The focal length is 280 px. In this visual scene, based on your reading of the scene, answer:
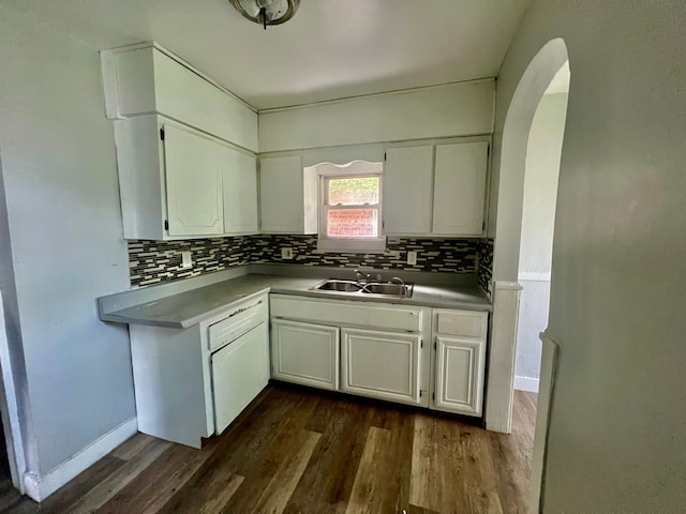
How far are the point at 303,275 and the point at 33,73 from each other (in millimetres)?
2053

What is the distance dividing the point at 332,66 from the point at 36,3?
1.38 meters

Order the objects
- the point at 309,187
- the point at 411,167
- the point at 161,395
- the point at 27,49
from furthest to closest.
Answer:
the point at 309,187 → the point at 411,167 → the point at 161,395 → the point at 27,49

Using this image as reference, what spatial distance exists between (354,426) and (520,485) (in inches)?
37.6

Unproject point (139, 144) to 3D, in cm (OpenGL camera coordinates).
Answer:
(-119, 66, -166)

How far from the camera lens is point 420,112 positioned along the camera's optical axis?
81.1 inches

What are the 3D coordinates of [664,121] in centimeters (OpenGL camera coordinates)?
(57, 24, -50)

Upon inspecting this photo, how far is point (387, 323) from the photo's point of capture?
79.2 inches

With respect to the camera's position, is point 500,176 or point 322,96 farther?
point 322,96

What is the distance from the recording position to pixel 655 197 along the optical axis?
1.72 feet

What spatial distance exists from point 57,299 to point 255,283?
120 cm

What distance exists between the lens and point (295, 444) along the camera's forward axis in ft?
5.76

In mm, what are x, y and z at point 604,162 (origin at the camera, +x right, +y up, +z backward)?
(634, 231, -691)

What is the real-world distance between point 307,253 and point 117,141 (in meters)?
1.60

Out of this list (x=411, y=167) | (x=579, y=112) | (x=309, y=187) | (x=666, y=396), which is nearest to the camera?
(x=666, y=396)

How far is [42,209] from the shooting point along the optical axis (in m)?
1.38

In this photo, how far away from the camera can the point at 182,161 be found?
179cm

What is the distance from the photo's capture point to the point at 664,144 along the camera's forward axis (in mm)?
503

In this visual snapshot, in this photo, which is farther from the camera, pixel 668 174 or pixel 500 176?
pixel 500 176

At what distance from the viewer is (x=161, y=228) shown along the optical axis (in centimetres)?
168

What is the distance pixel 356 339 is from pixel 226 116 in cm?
192

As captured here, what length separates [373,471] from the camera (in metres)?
1.58

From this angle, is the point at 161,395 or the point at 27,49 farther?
the point at 161,395
